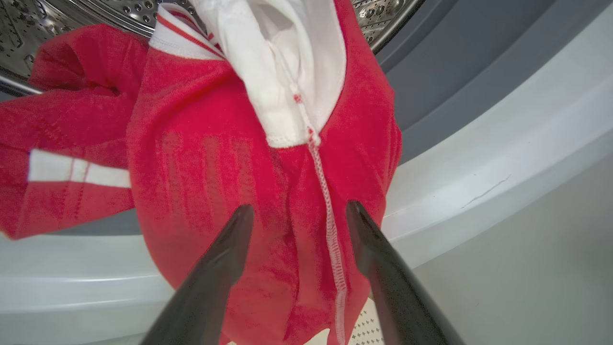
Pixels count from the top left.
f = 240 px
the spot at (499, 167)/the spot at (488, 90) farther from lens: the spot at (499, 167)
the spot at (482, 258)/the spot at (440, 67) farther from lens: the spot at (482, 258)
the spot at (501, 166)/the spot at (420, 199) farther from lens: the spot at (420, 199)
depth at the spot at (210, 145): 11.6 centimetres
